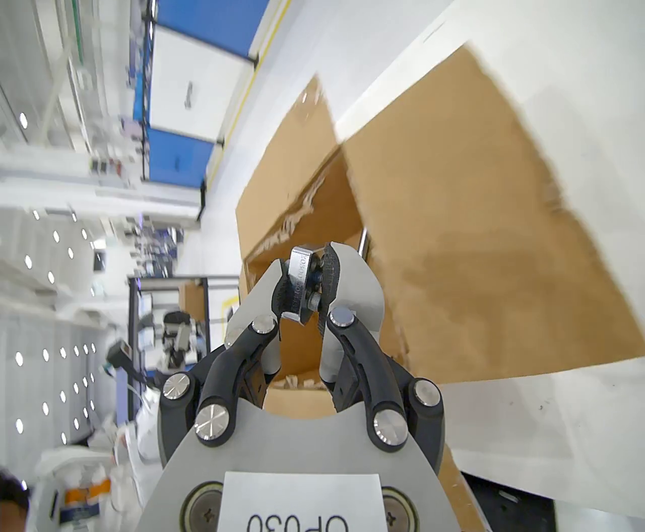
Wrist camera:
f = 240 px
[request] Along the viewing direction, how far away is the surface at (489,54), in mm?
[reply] 256 millimetres
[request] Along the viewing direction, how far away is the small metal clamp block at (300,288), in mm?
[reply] 123 millimetres
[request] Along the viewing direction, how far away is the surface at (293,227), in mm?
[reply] 364 millimetres
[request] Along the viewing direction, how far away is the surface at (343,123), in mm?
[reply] 470 millimetres
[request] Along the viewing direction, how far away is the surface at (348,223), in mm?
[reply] 395 millimetres
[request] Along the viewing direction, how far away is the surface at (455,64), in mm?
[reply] 162 millimetres
